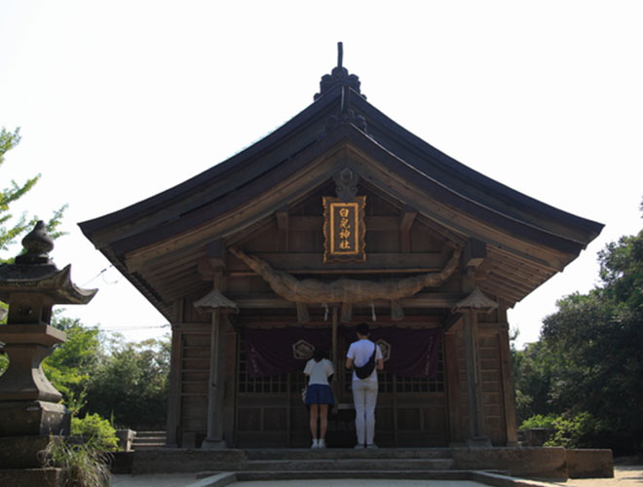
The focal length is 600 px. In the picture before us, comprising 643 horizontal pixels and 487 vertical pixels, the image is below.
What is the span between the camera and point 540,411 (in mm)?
39156

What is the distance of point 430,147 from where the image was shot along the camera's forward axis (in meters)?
13.6

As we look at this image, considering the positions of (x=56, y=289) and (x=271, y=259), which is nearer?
(x=56, y=289)

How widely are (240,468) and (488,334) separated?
20.6 feet

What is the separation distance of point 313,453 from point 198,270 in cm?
387

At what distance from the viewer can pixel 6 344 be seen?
6.41 m

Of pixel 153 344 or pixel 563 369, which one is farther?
pixel 153 344

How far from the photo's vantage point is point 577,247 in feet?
31.8

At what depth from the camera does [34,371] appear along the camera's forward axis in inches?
250

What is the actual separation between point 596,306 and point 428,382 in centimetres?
1872

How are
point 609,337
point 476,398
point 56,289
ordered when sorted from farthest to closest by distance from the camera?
point 609,337
point 476,398
point 56,289

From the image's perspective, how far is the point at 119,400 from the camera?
34875 mm

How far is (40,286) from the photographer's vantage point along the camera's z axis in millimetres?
6375

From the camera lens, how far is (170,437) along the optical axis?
38.7ft

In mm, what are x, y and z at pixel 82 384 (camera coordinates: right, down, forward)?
(-13436, 7908, 33469)

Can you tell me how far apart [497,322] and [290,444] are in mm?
4865

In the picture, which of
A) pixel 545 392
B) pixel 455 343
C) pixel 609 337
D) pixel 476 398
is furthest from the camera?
pixel 545 392

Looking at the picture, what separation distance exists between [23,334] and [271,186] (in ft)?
15.6

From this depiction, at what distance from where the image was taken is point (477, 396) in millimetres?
9656

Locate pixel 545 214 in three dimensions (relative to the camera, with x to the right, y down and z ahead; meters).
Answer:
(4.61, -0.59, 12.29)

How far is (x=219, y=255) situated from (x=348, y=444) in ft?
13.4

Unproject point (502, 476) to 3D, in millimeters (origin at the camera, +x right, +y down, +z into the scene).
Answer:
(2147, 2772, 7078)

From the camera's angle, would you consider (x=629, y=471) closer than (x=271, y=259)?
No
